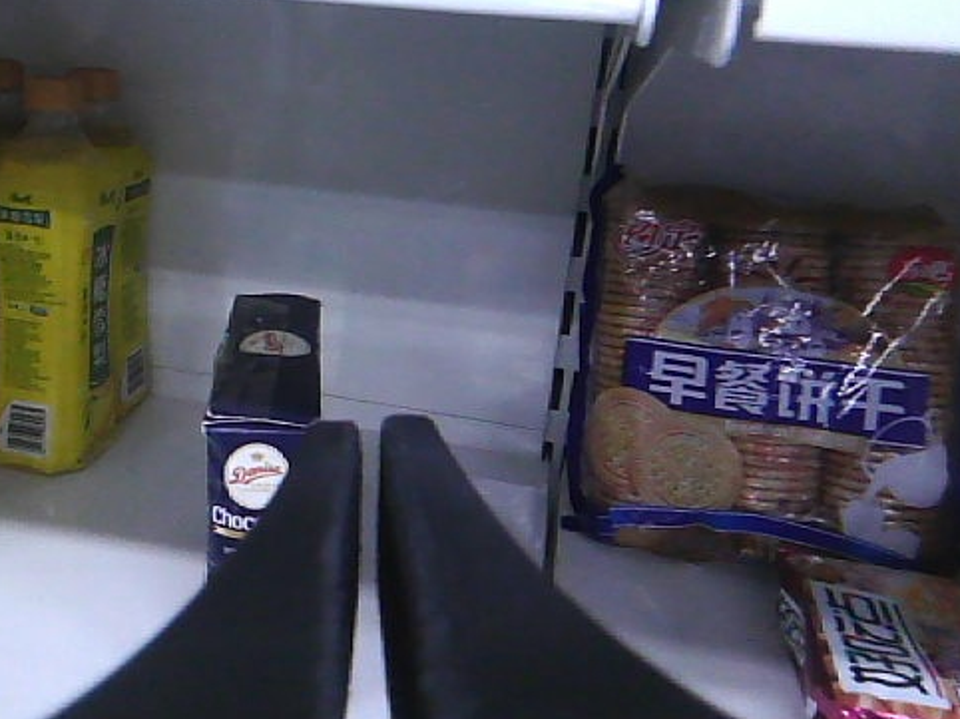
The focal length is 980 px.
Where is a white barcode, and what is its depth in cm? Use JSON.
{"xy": [26, 425], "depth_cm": 54.0}
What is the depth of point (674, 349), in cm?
49.3
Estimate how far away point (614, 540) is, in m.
0.51
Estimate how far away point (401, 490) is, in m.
0.10
